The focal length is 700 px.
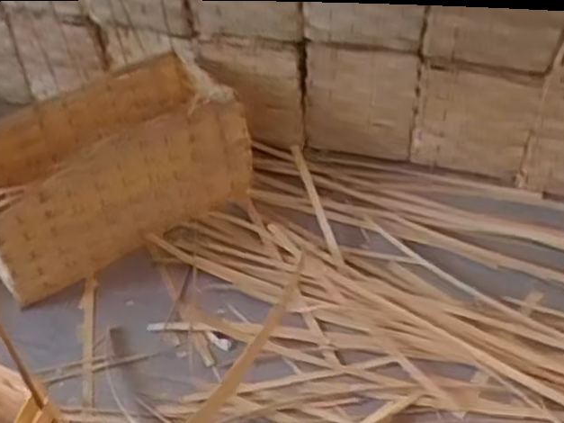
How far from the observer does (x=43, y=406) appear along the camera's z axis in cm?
43.9

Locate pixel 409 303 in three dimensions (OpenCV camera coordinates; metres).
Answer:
(0.185, 0.134, 1.024)

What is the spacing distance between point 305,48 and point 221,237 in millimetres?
446

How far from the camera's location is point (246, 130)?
1266 mm

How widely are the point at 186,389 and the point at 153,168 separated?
37.1 cm

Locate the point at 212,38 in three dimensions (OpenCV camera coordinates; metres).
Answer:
(-0.132, -0.331, 1.332)

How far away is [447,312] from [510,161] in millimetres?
308

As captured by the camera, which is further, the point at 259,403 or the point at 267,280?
the point at 267,280

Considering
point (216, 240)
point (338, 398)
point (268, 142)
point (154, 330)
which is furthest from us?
point (268, 142)

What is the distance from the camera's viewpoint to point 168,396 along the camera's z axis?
948mm

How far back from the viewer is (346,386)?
0.94 meters

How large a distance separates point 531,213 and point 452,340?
0.27 meters

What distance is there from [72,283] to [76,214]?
0.397 ft

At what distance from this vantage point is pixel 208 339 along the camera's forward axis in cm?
101.3

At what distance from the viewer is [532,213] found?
3.629 ft

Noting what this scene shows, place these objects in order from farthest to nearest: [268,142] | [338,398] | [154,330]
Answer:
[268,142], [154,330], [338,398]

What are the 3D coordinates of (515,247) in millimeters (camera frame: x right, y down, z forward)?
(355, 55, 1077)

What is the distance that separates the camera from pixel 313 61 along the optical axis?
141.3 cm

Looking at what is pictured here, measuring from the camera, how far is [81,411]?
0.94 meters

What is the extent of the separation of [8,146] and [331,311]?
2.017ft

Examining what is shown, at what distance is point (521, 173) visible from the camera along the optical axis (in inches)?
44.07

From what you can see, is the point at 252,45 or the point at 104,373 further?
the point at 252,45

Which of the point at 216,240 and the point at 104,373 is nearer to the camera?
the point at 104,373
